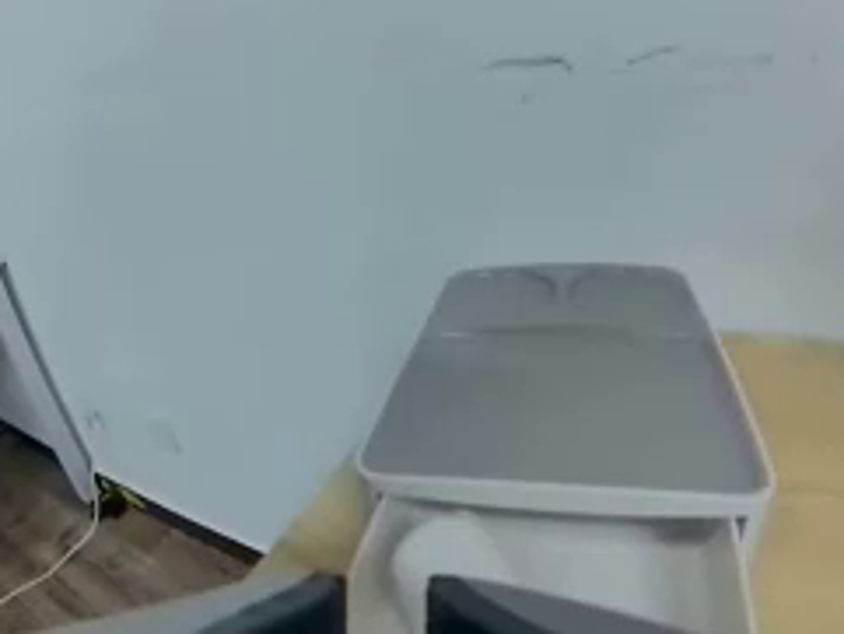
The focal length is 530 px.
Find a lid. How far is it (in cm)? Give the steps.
Location: (583, 390)
Edges: (393, 390), (737, 390)
Size in pixels = 737 - 393 = 344 px
Physical size ≈ 20.2 cm
Distance = focal length × physical size / size in pixels = 530 × 20.2 / 344 = 31.1 cm
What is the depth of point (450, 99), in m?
0.51
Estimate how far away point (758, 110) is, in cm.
38.3
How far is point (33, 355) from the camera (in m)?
1.23
